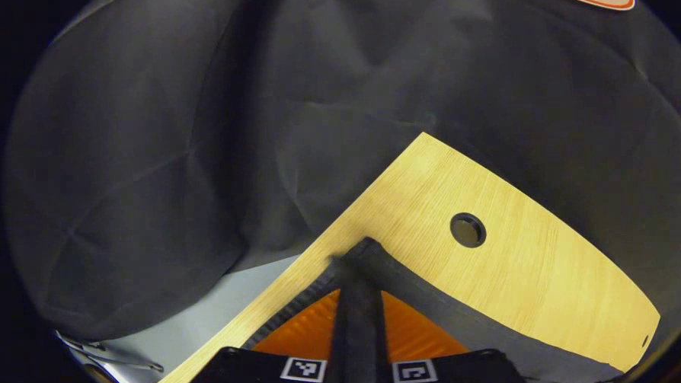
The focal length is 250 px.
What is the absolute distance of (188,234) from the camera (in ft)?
1.845

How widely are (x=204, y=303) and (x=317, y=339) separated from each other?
100.3cm

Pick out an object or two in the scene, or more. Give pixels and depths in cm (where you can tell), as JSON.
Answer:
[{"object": "table", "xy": [532, 264]}, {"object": "jeans", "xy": [455, 310]}, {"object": "grey floor", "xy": [212, 324], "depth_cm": 74.8}]

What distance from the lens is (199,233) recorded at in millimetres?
593

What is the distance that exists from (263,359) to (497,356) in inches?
3.63

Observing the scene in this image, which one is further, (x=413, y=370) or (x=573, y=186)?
(x=573, y=186)

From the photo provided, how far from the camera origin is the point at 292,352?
0.082m

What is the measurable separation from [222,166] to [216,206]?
137 millimetres

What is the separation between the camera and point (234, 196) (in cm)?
60.7

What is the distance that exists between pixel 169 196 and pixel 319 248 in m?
0.398

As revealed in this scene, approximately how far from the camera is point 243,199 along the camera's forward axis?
2.085ft

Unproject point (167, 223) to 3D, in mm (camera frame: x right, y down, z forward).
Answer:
(-429, 88, 488)

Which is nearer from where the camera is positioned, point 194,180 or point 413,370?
point 413,370

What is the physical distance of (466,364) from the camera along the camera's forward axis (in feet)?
0.199

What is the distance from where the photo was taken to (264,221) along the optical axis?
734mm

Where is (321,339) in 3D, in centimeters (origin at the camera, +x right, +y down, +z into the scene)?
(-1.0, 7.7, 9.2)

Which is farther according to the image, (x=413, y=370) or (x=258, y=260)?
(x=258, y=260)

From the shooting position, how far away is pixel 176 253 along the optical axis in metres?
0.568
